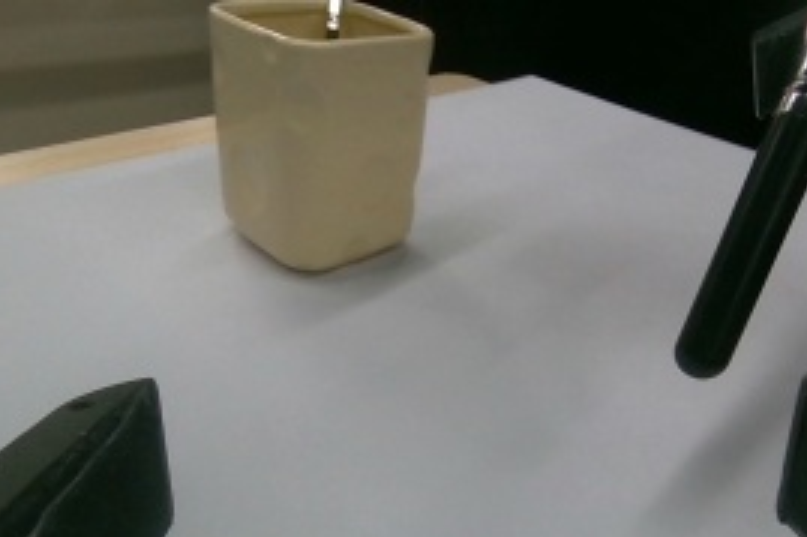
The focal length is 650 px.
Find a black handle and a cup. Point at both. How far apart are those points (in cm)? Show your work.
Black handle: at (799, 133), depth: about 17.7 cm
Cup: at (316, 97), depth: about 26.3 cm
Offset in the image plane: about 15.1 cm
Depth offset = 26.3 - 17.7 = 8.6 cm
Total distance = sqrt(offset in the image plane^2 + depth offset^2) = sqrt(15.1^2 + 8.6^2) = 17.4 cm
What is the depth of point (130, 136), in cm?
49.2
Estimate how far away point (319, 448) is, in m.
0.23
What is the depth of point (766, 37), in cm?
18.7
